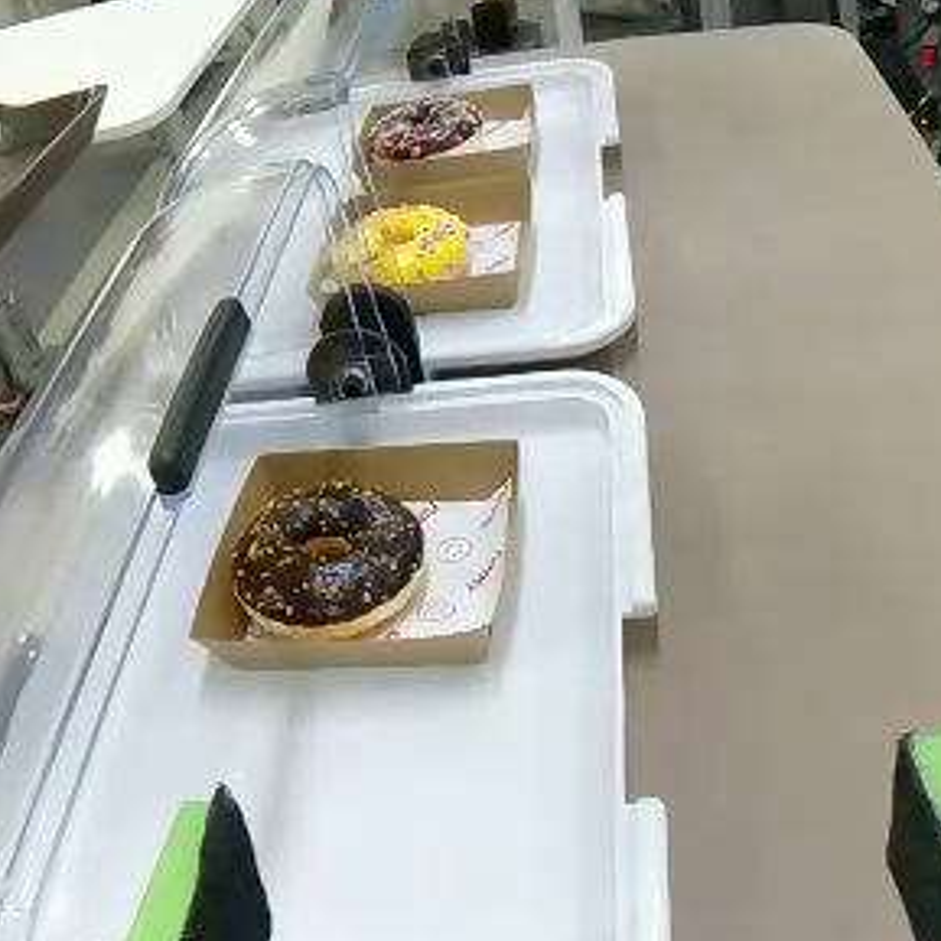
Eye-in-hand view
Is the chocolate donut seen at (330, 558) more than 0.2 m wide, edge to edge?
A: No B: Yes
A

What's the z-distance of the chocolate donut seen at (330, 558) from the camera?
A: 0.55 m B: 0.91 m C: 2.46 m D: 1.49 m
A

